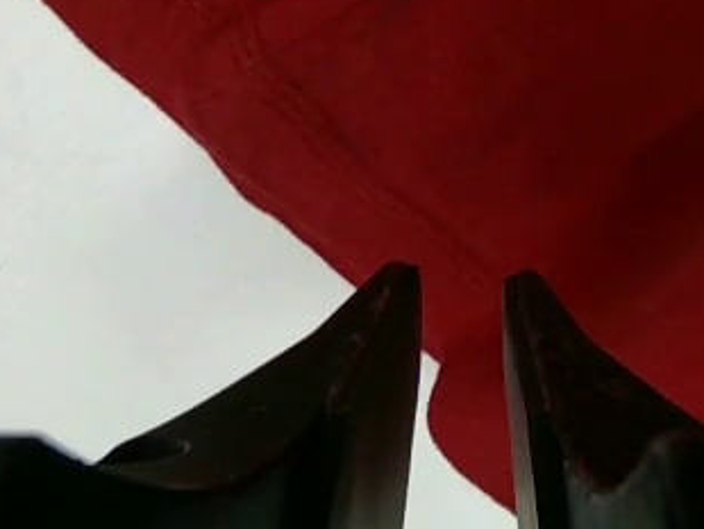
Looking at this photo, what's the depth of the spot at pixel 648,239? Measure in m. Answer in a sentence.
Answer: It's 0.147m away.
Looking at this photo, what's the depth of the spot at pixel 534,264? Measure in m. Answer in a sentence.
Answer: It's 0.167m away.
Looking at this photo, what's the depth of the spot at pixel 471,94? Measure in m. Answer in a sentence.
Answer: It's 0.145m away.
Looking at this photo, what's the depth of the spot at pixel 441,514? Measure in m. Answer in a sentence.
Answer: It's 0.258m away.
